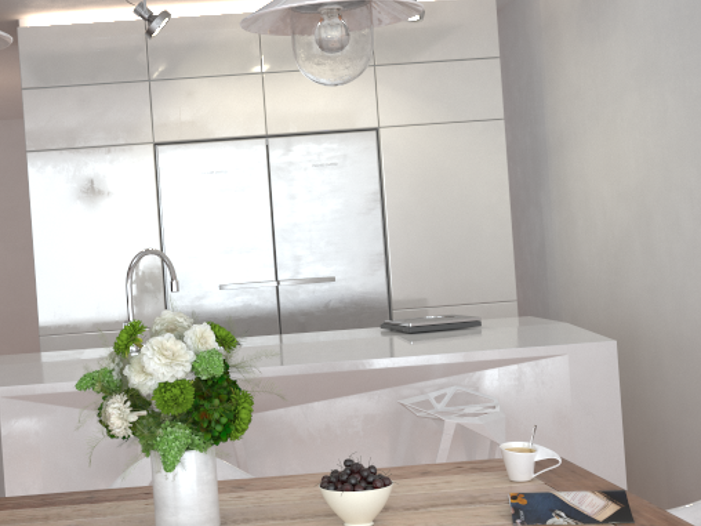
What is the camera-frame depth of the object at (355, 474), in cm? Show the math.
Opposite edges: (319, 483), (391, 481)
Actual size parallel to the image plane ≈ 14.1 cm
Size in pixels = sqrt((391 - 319)^2 + (483 - 481)^2) = 72 px
Focal length ≈ 1220 px
Distance = focal length * actual size / size in pixels = 1220 * 14.1 / 72 = 238.9 cm
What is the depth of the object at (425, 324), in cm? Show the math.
Opposite edges: (381, 328), (480, 320)
Actual size parallel to the image plane ≈ 39.6 cm
Size in pixels = sqrt((480 - 381)^2 + (328 - 320)^2) = 99 px
Distance = focal length * actual size / size in pixels = 1220 * 39.6 / 99 = 488.0 cm
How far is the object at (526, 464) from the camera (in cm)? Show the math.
Opposite edges: (503, 460), (562, 460)
Actual size parallel to the image plane ≈ 13.0 cm
Size in pixels = 562 - 503 = 59 px
Distance = focal length * actual size / size in pixels = 1220 * 13.0 / 59 = 268.8 cm
